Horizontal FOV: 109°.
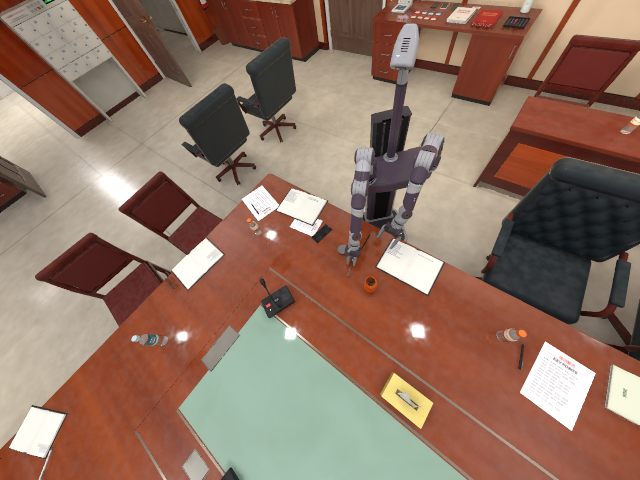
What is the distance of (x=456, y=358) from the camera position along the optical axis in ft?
3.89

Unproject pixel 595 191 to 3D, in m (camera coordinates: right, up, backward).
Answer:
(1.501, 0.264, -1.238)

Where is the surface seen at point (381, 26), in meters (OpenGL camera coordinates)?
(0.809, 2.808, -2.989)

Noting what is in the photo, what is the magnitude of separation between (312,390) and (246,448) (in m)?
0.42

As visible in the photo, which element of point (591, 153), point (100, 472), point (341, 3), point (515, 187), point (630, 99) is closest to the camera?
point (100, 472)

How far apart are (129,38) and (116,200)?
10.743 ft

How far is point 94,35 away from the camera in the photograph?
12.031 ft

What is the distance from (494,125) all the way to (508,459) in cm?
331.1

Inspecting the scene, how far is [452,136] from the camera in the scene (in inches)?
112.81

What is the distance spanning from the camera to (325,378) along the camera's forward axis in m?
1.24

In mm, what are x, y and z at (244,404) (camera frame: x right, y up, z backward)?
(-412, -899, -1241)

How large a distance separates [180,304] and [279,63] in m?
2.64

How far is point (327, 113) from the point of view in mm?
3458

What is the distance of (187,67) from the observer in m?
4.90

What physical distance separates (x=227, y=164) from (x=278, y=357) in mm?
2739

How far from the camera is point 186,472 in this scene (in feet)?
3.76

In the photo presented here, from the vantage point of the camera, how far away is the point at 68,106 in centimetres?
397.3

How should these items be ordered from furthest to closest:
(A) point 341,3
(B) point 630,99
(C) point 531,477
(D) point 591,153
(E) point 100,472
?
(A) point 341,3, (B) point 630,99, (D) point 591,153, (E) point 100,472, (C) point 531,477

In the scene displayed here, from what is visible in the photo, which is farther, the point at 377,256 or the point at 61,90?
the point at 61,90

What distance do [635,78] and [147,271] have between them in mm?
5398

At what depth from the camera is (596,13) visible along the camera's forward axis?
2.29 meters

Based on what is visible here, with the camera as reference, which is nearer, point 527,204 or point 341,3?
point 527,204

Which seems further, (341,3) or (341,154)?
(341,3)
